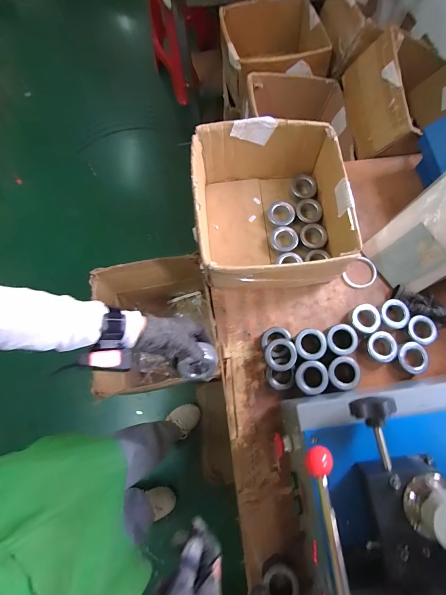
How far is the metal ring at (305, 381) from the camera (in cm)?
61.1
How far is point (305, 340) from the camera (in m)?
0.63
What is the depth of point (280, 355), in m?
0.62
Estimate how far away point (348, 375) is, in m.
0.61
